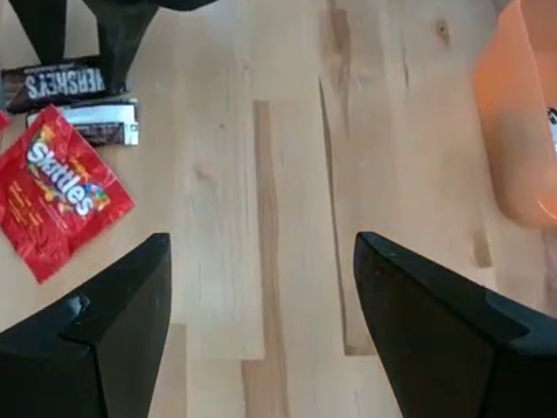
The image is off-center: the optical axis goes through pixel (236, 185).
Camera-frame coordinates of the red pack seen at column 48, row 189 (x right, y down, z forward), in meters? -> [-0.112, 0.005, 0.269]
